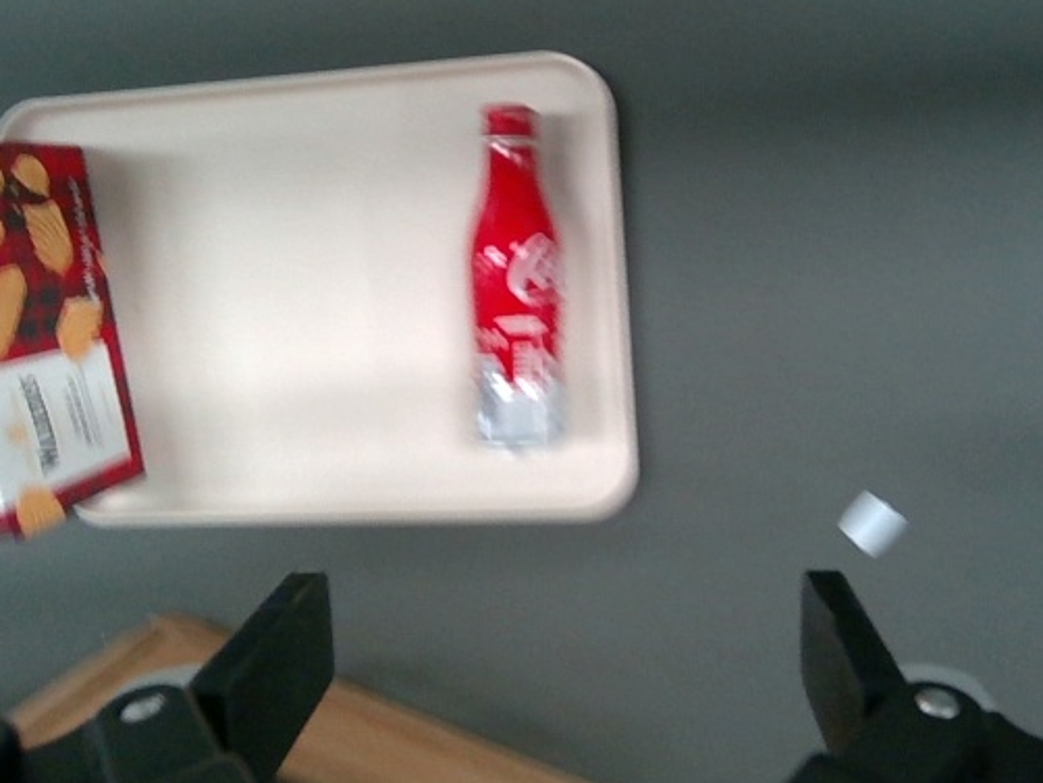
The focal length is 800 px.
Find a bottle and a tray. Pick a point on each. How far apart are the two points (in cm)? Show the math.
Bottle: at (518, 250), depth ≈ 43.9 cm
Tray: at (281, 212), depth ≈ 48.1 cm
Gap across the image ≈ 15.0 cm
Depth gap = 48.1 - 43.9 = 4.2 cm
Total distance = √(gap across the image² + depth gap²) = √(15.0² + 4.2²) = 15.6 cm
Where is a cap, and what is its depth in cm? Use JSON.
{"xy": [503, 119], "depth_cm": 43.9}
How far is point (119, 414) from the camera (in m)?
0.49
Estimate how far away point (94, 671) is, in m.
0.45
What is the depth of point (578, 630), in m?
0.49
